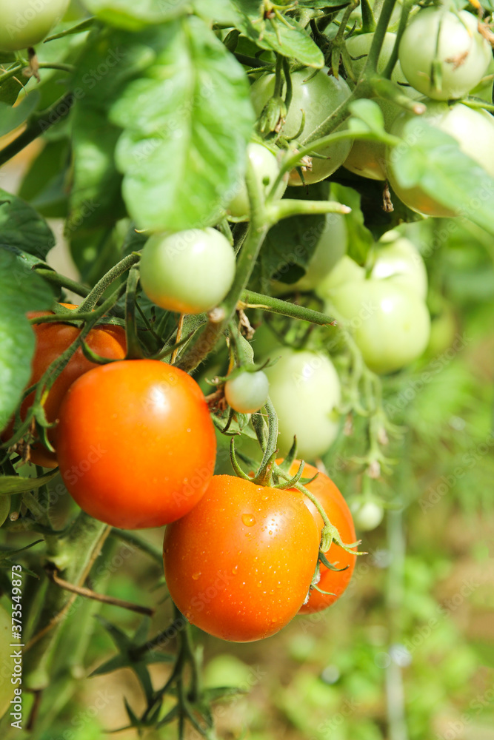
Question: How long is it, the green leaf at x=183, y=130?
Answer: About 2.9 inches

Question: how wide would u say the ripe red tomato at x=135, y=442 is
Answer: About 2.4 inches

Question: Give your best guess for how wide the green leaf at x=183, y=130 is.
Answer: About 1.9 inches

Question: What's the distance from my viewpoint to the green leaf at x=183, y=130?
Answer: About 13.4 inches

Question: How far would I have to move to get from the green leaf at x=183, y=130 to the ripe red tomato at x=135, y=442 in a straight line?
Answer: About 4.6 inches

